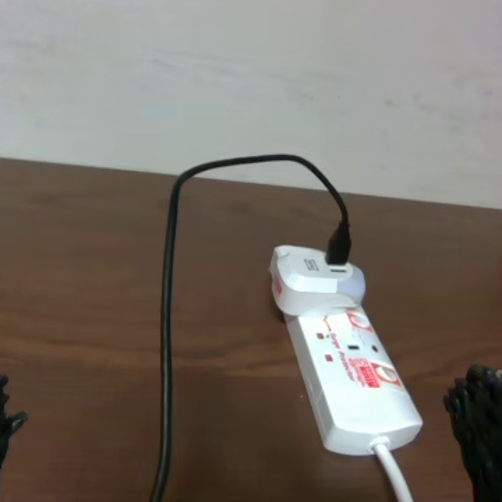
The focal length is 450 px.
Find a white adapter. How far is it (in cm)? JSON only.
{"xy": [368, 419], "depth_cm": 27.6}
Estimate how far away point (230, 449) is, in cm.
27.3
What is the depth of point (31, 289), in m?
0.377
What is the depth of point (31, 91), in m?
0.553
